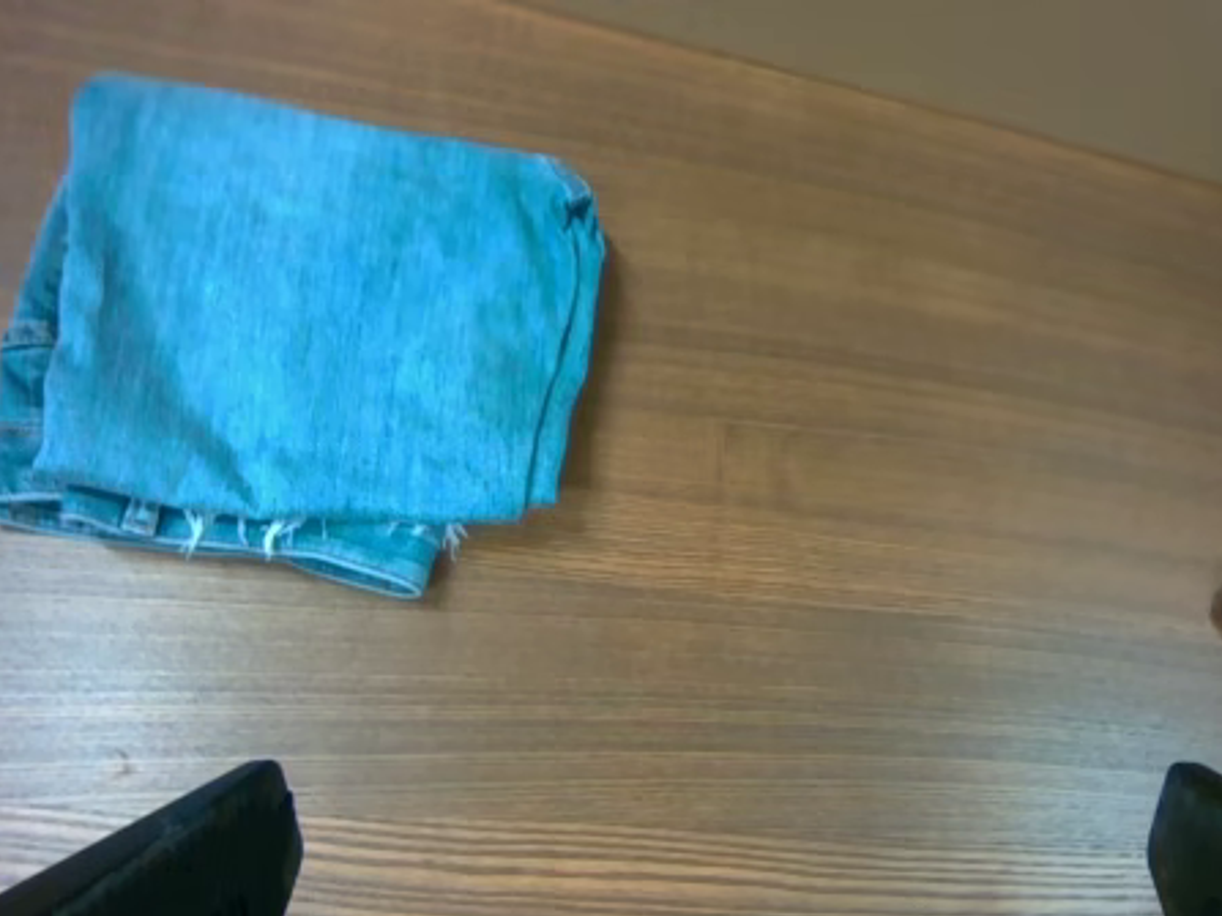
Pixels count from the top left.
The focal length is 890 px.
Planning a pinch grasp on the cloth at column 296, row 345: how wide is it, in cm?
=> 25.3 cm
